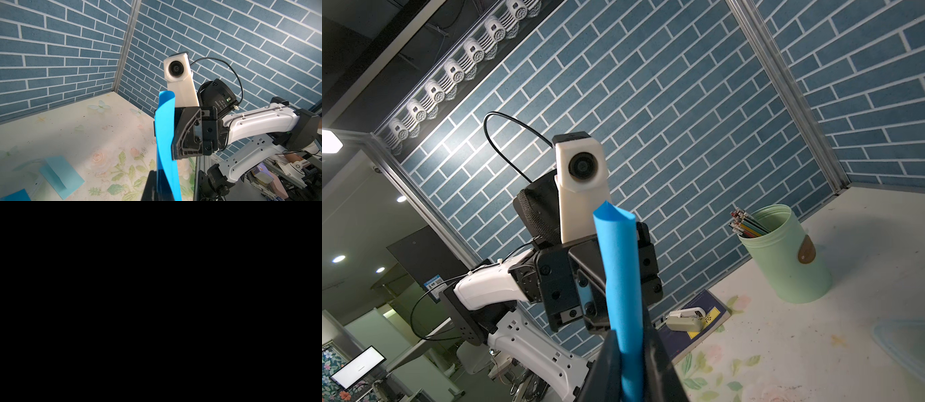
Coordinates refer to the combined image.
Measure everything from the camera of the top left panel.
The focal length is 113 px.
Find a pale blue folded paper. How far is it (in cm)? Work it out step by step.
Pixel: (61, 173)
Opposite edges: (46, 158), (74, 191)
Apparent size = √((74 - 46)² + (191 - 158)²) = 43 px
Real size ≈ 13.7 cm
Distance from the camera = focal length × real size / apparent size = 113 × 13.7 / 43 = 36.0 cm
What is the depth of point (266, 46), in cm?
50.1
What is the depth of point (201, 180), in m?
0.53
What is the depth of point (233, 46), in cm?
54.2
